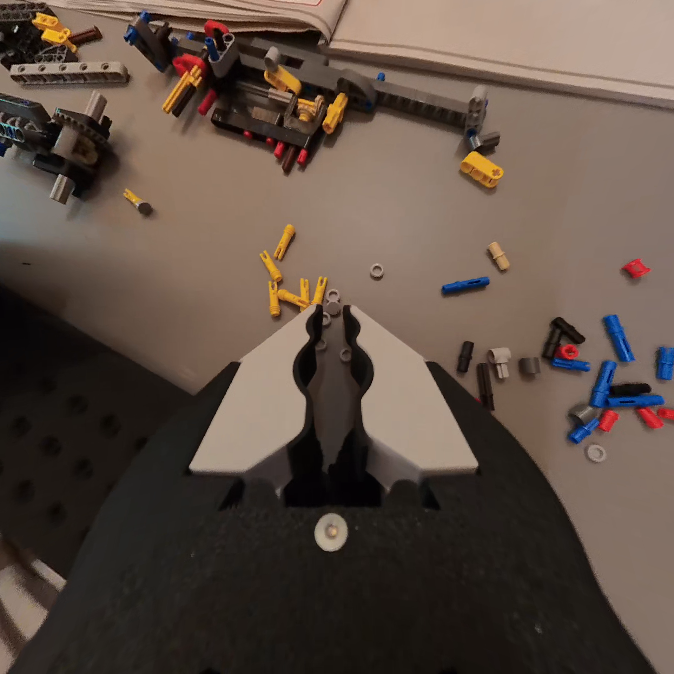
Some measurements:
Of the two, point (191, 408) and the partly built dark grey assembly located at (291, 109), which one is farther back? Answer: partly built dark grey assembly located at (291, 109)
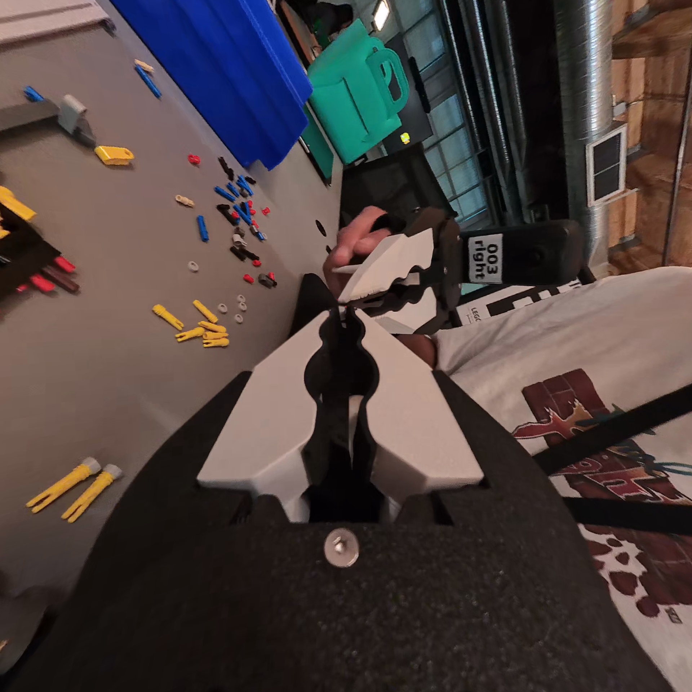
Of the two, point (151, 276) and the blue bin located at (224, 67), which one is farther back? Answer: blue bin located at (224, 67)
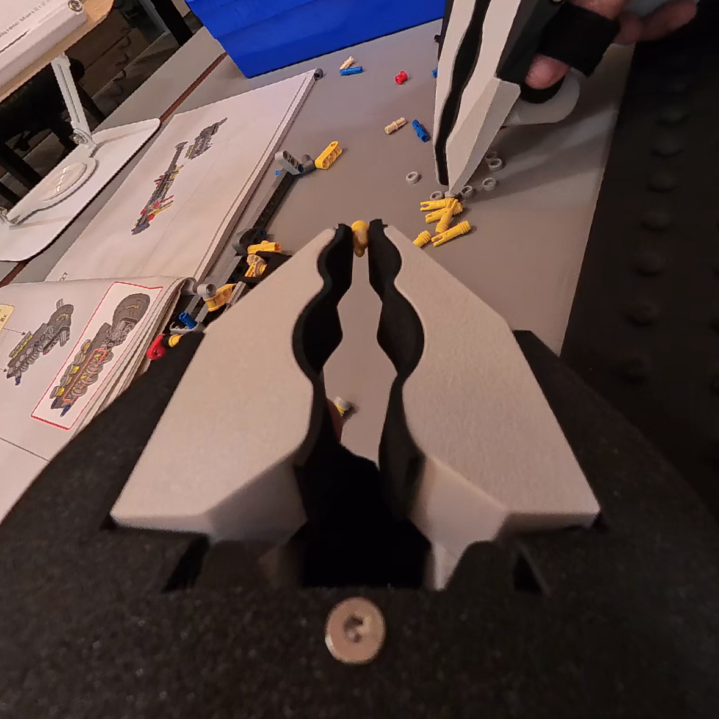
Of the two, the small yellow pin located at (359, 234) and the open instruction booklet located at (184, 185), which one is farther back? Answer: open instruction booklet
